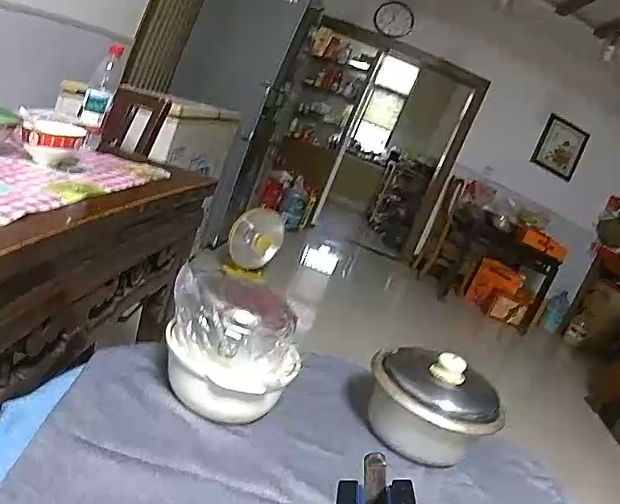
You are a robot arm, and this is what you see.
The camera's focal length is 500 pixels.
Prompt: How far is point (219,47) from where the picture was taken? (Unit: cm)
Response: About 286.2 cm from the camera.

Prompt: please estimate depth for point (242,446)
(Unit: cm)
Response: Close to 56.8 cm.

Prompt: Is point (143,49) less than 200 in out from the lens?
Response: yes

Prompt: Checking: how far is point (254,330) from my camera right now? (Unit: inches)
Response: Close to 22.6 in.

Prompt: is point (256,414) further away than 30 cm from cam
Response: yes

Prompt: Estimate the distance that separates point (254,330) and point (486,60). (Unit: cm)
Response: The distance is about 465.4 cm.

